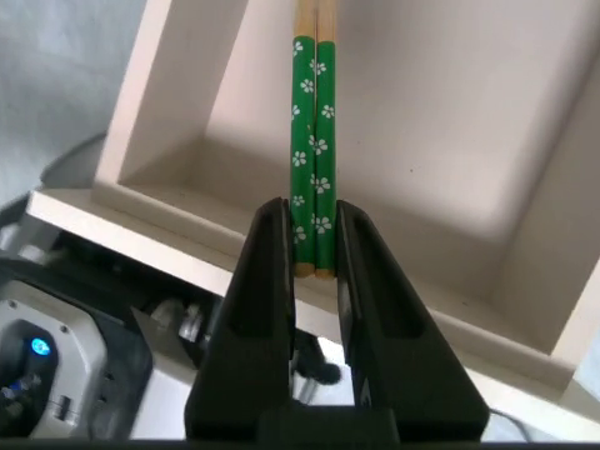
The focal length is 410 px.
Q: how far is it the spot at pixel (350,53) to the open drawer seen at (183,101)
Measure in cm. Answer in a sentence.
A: The distance from the spot at pixel (350,53) to the open drawer seen at (183,101) is 17.4 cm.
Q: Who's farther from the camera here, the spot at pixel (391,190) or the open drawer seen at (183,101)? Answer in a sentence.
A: Between the spot at pixel (391,190) and the open drawer seen at (183,101), the greater distance from the camera belongs to the spot at pixel (391,190).
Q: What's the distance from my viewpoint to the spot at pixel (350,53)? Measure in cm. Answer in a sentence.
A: In this image, the depth of the spot at pixel (350,53) is roughly 41.0 cm.
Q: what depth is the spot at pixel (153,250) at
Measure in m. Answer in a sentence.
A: The estimated depth of the spot at pixel (153,250) from the camera is 0.261 m.
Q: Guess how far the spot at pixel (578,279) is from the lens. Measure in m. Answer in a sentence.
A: The spot at pixel (578,279) is at a depth of 0.286 m.
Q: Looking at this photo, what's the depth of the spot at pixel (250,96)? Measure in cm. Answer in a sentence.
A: Looking through the camera, the spot at pixel (250,96) is about 41.5 cm away.
